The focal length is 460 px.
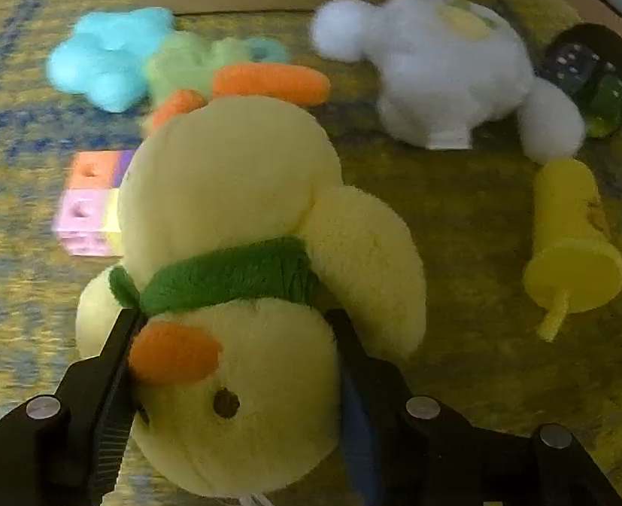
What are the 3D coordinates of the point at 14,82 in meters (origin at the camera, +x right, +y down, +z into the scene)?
(-0.174, -0.100, 0.220)

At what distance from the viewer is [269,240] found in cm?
10.6

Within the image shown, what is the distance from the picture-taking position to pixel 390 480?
6.9 cm

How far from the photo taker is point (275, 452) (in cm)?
8.8

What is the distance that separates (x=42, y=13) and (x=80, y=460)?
0.325m

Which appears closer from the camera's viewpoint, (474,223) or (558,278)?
(558,278)

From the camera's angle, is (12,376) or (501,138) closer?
(12,376)

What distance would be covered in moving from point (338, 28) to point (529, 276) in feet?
0.497

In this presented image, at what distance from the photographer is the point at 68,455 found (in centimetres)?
6.5

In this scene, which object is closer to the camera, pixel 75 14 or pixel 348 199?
pixel 348 199

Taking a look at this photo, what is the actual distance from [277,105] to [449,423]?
87mm

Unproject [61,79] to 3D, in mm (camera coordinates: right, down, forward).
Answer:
(-126, -88, 200)

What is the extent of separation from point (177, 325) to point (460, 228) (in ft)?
0.432

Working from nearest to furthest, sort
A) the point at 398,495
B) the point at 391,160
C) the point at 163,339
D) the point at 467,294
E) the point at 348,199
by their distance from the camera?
the point at 398,495 < the point at 163,339 < the point at 348,199 < the point at 467,294 < the point at 391,160

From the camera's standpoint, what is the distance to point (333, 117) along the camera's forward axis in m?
0.214

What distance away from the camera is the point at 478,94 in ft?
0.552

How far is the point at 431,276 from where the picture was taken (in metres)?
0.174

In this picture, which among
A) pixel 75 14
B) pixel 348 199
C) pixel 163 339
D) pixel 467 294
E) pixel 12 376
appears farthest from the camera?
pixel 75 14

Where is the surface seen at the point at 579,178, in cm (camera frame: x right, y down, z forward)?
(11.3, -2.7, 16.8)

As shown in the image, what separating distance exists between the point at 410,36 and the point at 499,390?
13.3 centimetres

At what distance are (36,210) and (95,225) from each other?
47 mm

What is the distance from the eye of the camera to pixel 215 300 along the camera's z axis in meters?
0.100

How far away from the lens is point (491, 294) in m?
0.172
